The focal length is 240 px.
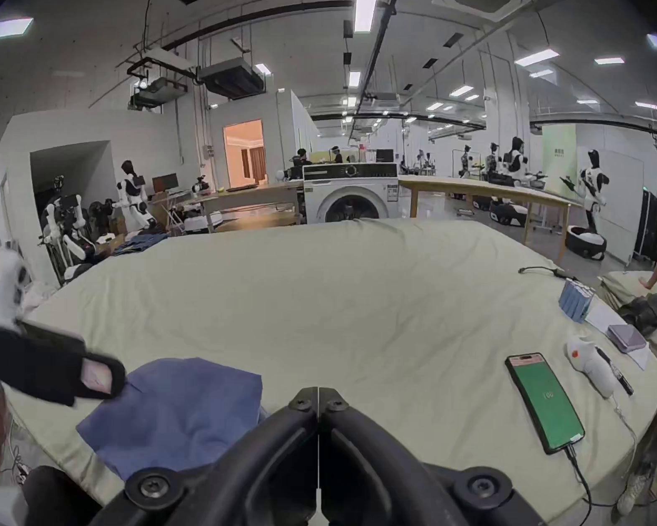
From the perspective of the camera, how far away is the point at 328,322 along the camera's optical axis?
1.278 ft

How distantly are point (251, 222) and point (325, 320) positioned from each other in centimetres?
178.0

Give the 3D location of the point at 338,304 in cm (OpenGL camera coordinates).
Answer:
(1.8, -7.8, -44.2)

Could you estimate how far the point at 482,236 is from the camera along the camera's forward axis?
0.814 m

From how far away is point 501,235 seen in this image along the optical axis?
84.7 centimetres

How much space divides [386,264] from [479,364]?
35.9 cm

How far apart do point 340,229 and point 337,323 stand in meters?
0.622

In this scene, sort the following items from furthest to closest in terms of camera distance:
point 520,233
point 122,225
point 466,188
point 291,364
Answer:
point 122,225 → point 520,233 → point 466,188 → point 291,364

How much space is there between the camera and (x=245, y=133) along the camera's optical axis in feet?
18.537

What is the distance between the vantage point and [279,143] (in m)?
5.702

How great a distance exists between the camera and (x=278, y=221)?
1.885m

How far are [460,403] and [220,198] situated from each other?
172.0 centimetres

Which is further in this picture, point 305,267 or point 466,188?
point 466,188

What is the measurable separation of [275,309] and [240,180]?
6625 millimetres

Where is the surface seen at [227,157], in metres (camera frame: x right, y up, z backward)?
(-2.712, 2.959, -5.750)

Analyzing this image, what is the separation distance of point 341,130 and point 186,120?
15.208ft

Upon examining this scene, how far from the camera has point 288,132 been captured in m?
5.602

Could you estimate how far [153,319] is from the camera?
409 millimetres

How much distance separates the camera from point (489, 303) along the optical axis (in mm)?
405

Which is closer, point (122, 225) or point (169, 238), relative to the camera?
point (169, 238)

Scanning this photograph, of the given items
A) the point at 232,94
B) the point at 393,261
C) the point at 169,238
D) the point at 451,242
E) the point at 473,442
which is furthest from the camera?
the point at 232,94

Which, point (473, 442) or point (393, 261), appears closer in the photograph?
point (473, 442)

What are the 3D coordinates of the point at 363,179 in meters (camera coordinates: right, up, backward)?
(0.216, 0.509, -1.381)
